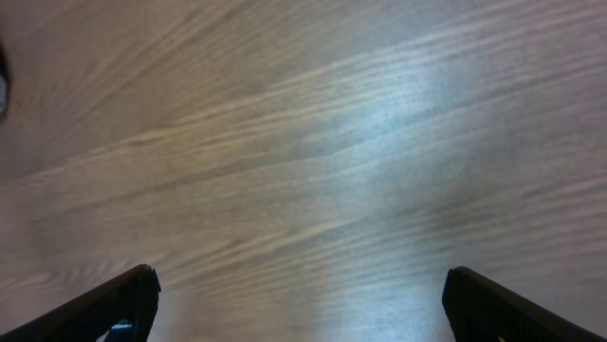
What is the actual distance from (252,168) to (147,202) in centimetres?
17.1

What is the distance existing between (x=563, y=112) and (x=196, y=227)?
0.400 metres

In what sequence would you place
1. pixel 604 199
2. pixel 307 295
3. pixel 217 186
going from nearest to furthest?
pixel 604 199, pixel 307 295, pixel 217 186

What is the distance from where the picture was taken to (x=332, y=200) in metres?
0.331

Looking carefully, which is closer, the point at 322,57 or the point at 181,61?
the point at 322,57

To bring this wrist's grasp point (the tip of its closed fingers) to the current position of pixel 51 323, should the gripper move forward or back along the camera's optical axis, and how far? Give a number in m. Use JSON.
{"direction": "back", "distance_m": 0.036}

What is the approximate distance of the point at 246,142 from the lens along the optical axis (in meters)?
0.361

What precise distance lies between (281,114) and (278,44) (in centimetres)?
7.7

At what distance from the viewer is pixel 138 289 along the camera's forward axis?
0.084 metres

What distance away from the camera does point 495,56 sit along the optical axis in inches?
10.67

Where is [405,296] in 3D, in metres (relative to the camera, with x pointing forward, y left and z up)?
(0.312, -0.107, -0.130)

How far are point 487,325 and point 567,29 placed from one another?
0.292 meters

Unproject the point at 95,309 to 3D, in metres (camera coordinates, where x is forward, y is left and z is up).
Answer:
(0.067, 0.045, -0.031)

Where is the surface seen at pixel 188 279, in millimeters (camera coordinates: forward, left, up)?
(405, 149, -146)

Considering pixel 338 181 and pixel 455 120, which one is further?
pixel 338 181

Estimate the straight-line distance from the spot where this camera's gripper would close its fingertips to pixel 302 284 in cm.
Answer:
27.3

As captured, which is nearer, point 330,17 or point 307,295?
point 330,17

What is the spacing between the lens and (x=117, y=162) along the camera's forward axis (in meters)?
0.434

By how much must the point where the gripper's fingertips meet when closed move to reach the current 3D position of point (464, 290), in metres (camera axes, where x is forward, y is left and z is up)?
(-0.010, -0.045, 0.002)

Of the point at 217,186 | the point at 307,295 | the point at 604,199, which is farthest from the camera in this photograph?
the point at 217,186

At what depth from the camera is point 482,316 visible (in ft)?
0.251

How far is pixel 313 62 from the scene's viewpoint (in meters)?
0.328

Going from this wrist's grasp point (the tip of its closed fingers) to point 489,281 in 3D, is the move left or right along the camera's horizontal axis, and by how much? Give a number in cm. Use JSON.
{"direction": "right", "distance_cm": 5.0}

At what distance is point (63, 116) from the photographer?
1.525 ft

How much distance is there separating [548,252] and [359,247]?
16.6 centimetres

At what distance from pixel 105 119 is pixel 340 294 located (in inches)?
15.54

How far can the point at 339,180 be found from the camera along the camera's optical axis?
32.7 cm
